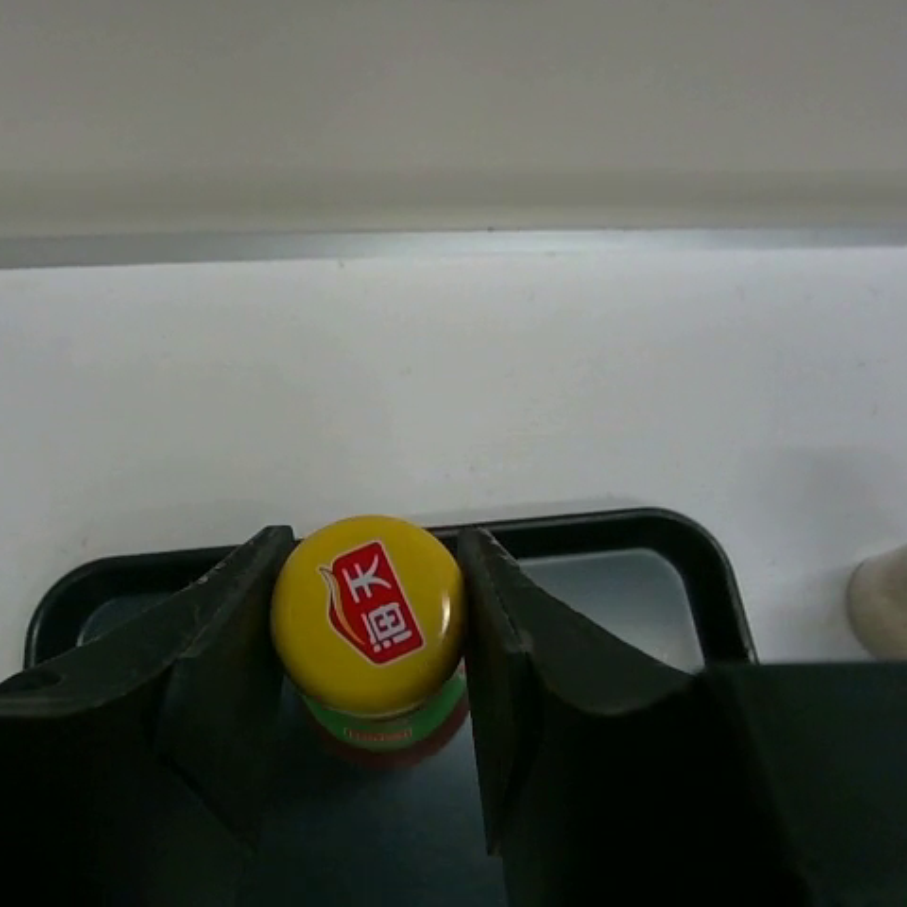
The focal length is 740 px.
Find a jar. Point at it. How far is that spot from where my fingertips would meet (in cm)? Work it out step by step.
Where the fingertips would meet: at (374, 546), depth ≈ 14.9 cm
Jar: at (367, 618), depth ≈ 11.6 cm
Forward = object depth − fingertip depth = 11.6 − 14.9 = -3.3 cm
Right of the fingertips ≈ 0.0 cm
Down from the fingertips ≈ 0.8 cm
Distance = √(forward² + right² + down²) = √((-3.3)² + 0.0² + 0.8²) = 3.4 cm
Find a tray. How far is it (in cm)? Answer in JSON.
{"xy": [356, 836], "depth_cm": 33.6}
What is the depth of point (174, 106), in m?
0.382
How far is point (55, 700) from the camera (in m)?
0.065
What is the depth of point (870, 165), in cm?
44.0
